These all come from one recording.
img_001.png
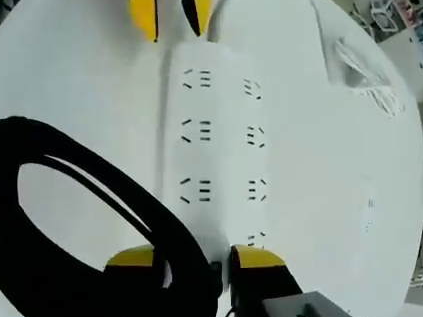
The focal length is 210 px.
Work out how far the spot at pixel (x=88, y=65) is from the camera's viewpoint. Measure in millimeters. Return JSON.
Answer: {"answer_mm": 165}
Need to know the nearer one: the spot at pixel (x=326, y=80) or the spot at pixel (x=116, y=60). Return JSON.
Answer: {"answer": "spot at pixel (x=116, y=60)"}
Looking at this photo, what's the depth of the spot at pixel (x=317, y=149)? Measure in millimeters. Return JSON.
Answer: {"answer_mm": 246}
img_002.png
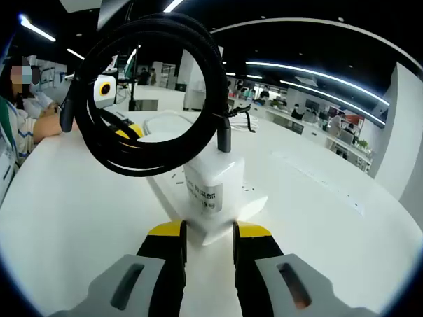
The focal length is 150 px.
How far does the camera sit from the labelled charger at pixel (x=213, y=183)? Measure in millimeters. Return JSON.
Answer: {"answer_mm": 90}
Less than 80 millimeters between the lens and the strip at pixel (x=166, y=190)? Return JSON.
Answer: {"answer": false}
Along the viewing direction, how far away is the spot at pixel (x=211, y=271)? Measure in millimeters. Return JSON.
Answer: {"answer_mm": 94}
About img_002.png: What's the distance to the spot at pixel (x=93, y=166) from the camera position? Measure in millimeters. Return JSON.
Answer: {"answer_mm": 172}
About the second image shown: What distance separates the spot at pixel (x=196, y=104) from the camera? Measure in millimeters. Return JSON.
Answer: {"answer_mm": 4226}
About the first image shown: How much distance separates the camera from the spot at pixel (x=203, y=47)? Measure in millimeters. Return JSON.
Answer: {"answer_mm": 190}
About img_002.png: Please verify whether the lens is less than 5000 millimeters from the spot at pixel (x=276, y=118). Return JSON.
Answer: {"answer": true}
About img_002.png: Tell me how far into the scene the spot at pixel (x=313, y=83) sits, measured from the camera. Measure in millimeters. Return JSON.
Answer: {"answer_mm": 3355}
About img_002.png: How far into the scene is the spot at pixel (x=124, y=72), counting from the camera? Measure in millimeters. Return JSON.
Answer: {"answer_mm": 1076}
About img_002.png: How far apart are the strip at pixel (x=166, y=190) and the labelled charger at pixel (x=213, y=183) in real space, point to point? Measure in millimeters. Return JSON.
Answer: {"answer_mm": 90}
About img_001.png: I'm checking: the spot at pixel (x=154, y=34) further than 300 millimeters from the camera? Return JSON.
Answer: {"answer": false}
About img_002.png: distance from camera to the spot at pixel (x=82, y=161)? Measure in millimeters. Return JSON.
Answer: {"answer_mm": 173}
